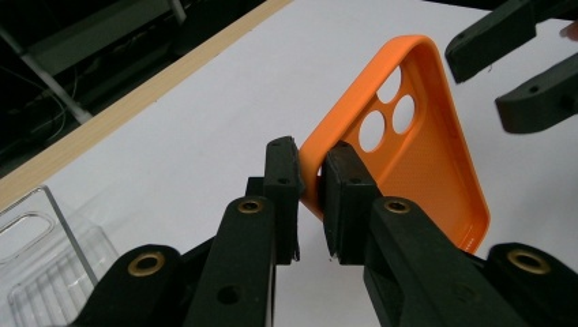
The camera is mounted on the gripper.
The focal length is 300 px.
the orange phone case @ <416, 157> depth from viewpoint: 129 millimetres.
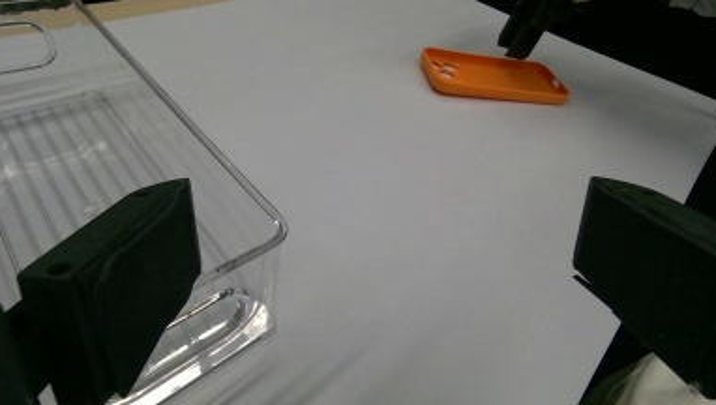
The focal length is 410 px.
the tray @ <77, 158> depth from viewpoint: 266 millimetres.
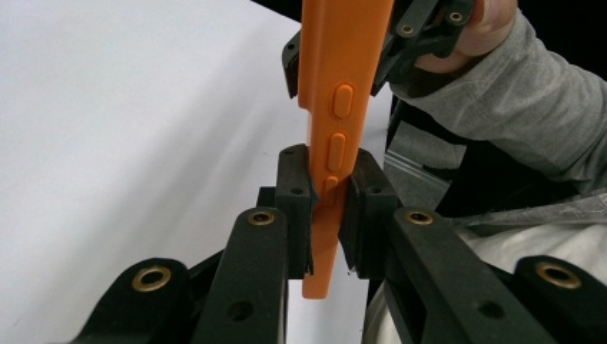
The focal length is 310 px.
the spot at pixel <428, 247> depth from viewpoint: 65 millimetres.
